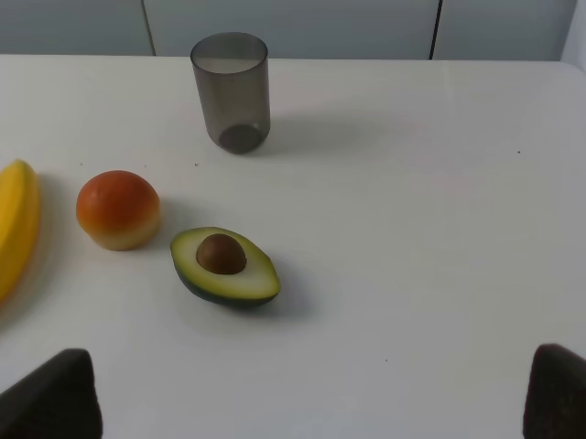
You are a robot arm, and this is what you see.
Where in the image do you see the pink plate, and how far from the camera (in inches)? no pink plate visible
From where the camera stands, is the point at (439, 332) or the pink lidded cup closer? not in the image
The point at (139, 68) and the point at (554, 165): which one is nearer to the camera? the point at (554, 165)
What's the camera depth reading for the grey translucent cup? 19.7in
